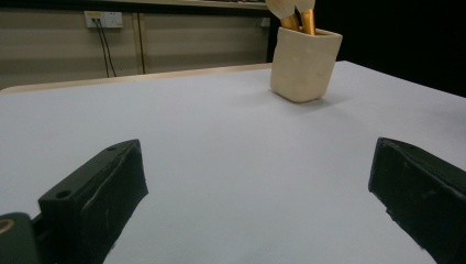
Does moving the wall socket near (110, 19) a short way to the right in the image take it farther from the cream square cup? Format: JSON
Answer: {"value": "no"}
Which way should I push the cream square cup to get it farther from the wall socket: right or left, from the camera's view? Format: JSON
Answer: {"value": "right"}
